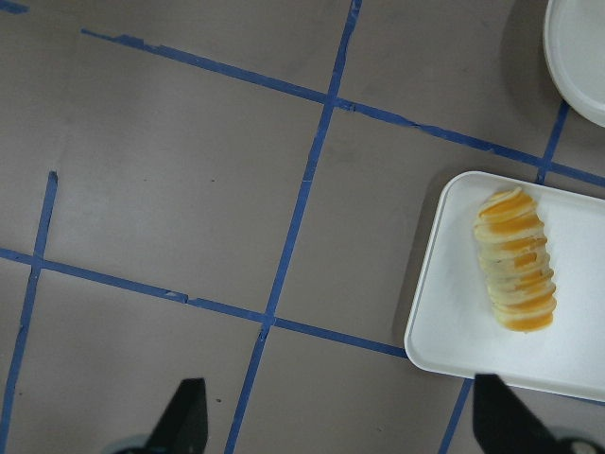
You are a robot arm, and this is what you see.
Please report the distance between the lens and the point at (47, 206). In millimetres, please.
443 millimetres
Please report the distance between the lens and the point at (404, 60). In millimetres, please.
440 millimetres
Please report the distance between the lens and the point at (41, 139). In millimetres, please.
432 millimetres
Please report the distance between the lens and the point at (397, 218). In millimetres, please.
464 millimetres
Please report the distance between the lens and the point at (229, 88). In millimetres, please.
435 millimetres
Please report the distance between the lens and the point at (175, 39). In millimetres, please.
425 millimetres
